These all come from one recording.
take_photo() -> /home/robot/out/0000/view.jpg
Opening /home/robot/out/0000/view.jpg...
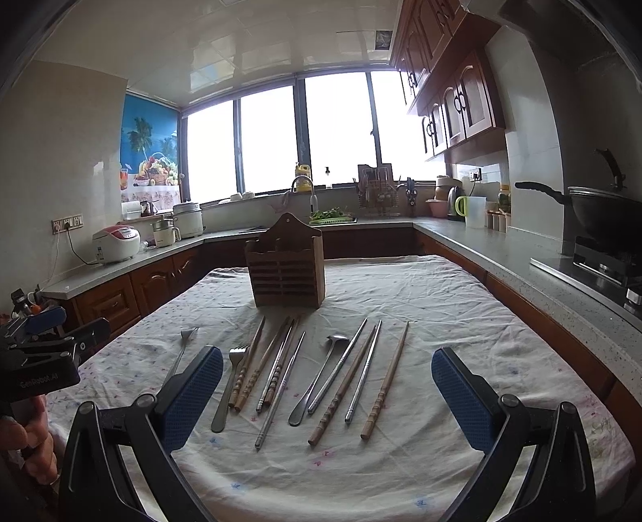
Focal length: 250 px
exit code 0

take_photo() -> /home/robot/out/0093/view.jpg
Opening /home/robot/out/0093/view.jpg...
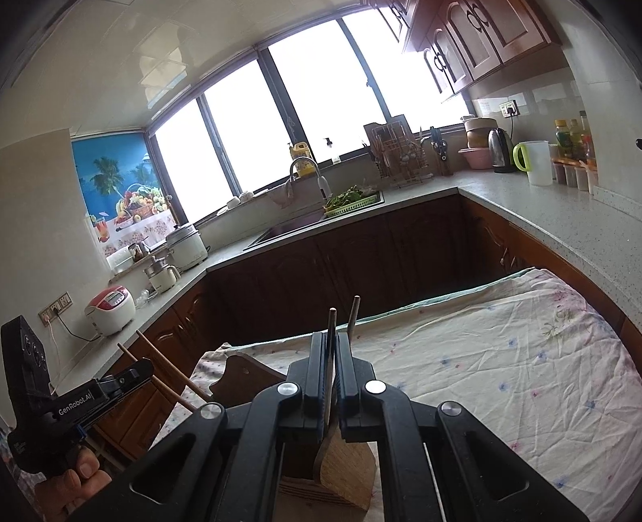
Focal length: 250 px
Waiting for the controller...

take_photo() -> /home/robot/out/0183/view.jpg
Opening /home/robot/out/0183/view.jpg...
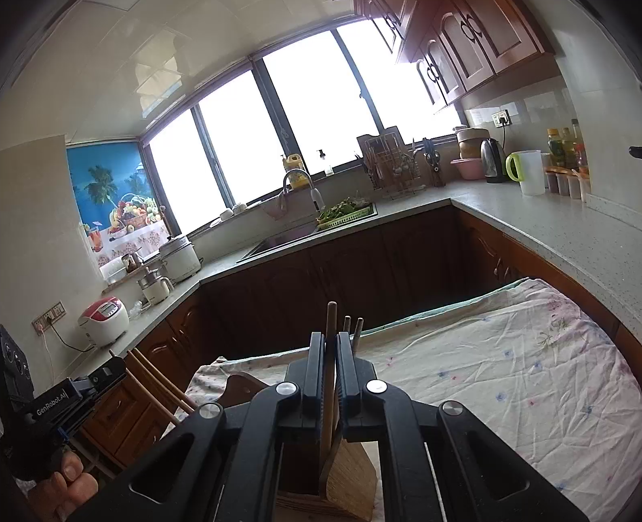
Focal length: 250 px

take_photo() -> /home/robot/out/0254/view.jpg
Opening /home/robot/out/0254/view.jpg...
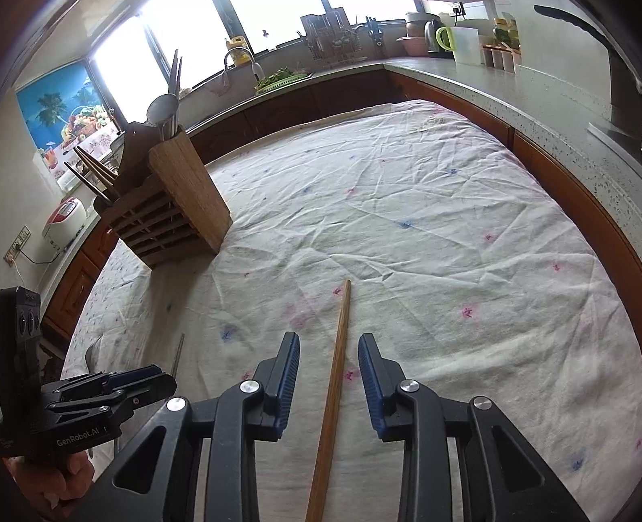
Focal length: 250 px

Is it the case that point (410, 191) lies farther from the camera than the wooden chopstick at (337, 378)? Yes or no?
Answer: Yes
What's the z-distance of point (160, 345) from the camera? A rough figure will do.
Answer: Roughly 8 inches
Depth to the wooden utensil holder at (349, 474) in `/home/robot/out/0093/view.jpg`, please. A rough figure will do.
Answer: Roughly 5 inches
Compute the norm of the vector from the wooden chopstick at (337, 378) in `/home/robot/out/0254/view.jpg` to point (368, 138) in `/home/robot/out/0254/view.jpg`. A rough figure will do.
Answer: Roughly 13 inches
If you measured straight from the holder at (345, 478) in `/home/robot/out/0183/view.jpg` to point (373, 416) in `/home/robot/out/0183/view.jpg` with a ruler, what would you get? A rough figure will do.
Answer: Roughly 5 inches
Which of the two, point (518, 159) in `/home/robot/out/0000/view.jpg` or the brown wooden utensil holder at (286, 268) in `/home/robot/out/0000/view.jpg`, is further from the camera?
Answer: Point (518, 159) in `/home/robot/out/0000/view.jpg`
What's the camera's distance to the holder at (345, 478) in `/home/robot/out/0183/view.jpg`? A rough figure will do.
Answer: Roughly 5 inches
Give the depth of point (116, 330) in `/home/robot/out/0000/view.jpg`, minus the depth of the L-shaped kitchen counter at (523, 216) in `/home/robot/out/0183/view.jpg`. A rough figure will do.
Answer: 13 inches
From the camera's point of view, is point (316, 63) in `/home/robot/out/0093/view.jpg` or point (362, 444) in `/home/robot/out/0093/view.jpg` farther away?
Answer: Point (316, 63) in `/home/robot/out/0093/view.jpg`
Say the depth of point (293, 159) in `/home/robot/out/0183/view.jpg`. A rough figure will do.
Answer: Roughly 65 inches
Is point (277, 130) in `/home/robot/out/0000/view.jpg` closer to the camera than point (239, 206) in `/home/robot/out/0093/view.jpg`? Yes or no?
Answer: No
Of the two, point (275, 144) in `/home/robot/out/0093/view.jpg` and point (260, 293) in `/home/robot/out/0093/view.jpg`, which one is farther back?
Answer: Point (275, 144) in `/home/robot/out/0093/view.jpg`
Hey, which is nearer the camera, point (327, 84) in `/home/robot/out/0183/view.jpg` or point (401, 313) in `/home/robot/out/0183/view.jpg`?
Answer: Point (401, 313) in `/home/robot/out/0183/view.jpg`
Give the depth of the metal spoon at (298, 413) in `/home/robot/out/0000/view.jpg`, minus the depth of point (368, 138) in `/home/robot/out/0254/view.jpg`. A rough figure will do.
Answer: -5 inches
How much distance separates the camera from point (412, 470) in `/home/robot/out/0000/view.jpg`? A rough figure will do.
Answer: Roughly 5 inches
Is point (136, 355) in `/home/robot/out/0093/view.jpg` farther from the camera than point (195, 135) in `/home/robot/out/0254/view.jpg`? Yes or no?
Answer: No
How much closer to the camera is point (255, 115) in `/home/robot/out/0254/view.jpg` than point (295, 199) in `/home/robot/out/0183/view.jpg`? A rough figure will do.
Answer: 23 inches
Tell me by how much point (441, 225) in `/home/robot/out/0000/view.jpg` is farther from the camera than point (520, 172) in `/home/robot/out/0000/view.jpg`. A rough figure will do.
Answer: Roughly 23 inches
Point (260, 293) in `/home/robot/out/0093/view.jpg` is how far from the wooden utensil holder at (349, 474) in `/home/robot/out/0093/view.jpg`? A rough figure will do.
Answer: Roughly 52 inches
